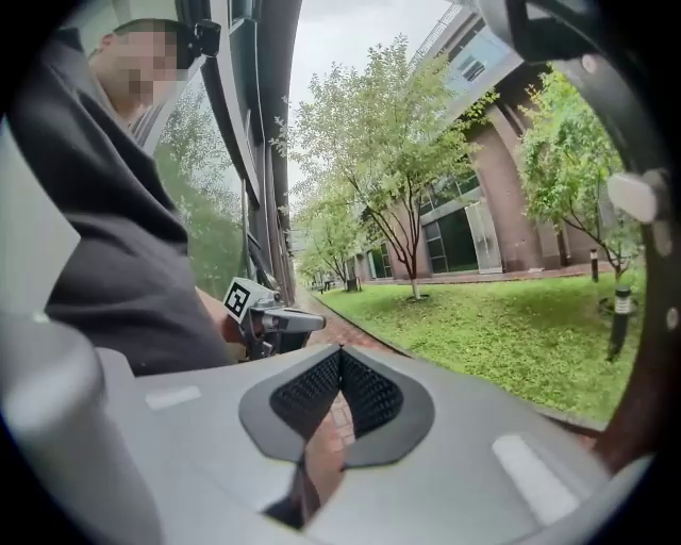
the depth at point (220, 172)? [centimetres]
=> about 110.7 centimetres
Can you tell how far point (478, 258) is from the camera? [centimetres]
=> about 485.6 centimetres
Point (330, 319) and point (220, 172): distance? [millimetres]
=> about 3838 millimetres
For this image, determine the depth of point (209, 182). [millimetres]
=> about 910 millimetres
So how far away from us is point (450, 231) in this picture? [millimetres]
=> about 5851 millimetres
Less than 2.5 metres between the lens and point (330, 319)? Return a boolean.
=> false
